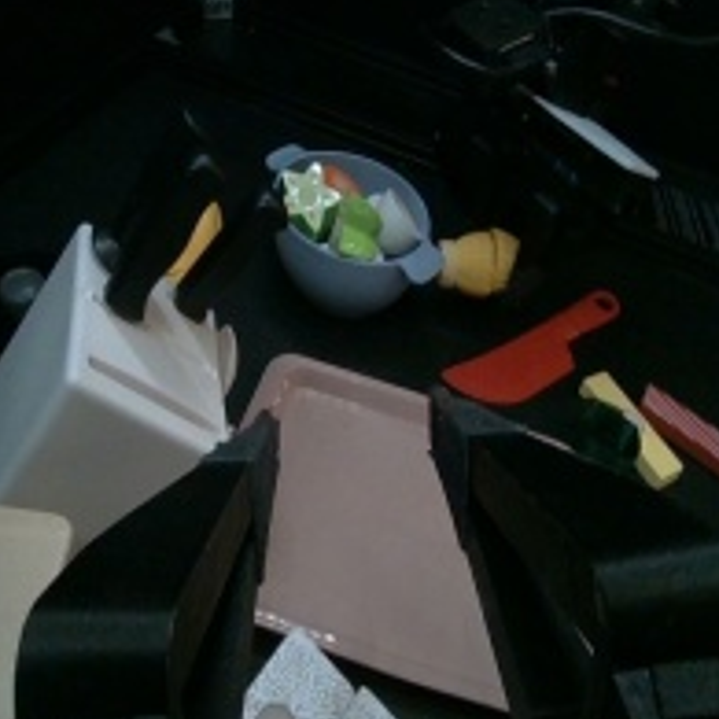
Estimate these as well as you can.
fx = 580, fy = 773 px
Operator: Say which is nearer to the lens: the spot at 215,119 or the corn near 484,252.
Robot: the corn near 484,252
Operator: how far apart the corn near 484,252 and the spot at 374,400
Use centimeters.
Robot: 13.1 centimetres
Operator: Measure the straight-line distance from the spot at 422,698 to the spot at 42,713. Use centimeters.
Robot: 28.2 centimetres
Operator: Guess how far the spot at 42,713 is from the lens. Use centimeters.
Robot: 5.9 centimetres
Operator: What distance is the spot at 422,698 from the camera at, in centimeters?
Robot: 31.1 centimetres
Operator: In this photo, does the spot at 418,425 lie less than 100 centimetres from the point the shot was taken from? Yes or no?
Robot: yes
